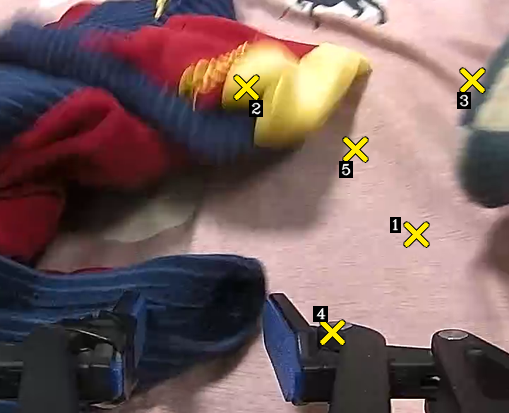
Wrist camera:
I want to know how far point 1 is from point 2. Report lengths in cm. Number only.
8.9
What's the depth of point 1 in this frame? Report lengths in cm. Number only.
20.4
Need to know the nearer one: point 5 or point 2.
point 2
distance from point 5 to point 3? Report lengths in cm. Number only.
7.4
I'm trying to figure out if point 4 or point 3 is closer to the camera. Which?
point 4
